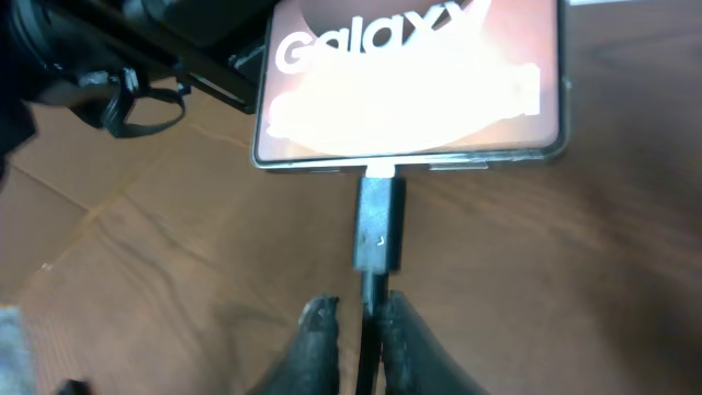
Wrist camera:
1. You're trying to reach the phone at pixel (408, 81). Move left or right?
right
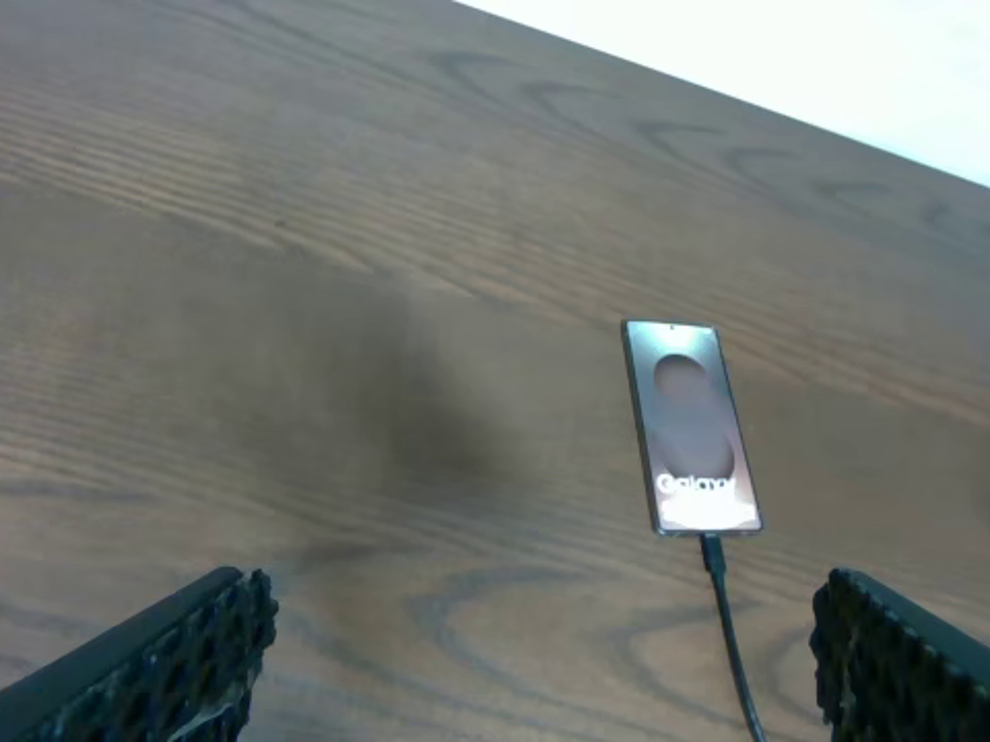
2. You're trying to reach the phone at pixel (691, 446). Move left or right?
right
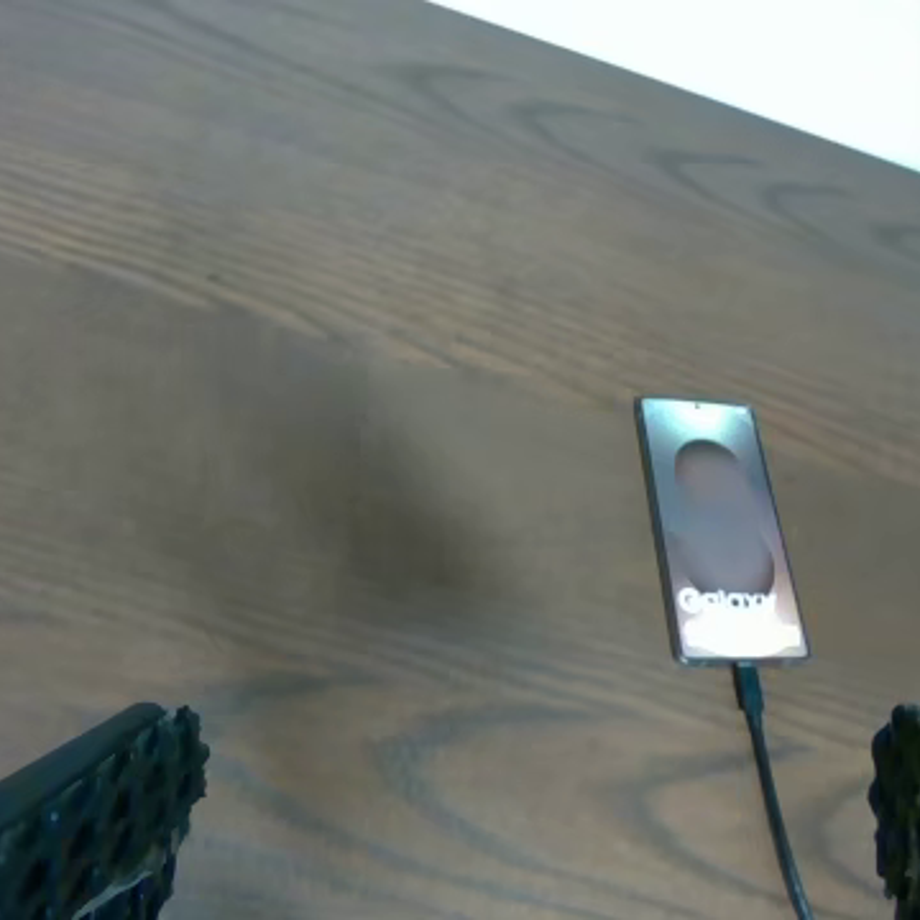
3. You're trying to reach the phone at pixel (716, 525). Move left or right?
right
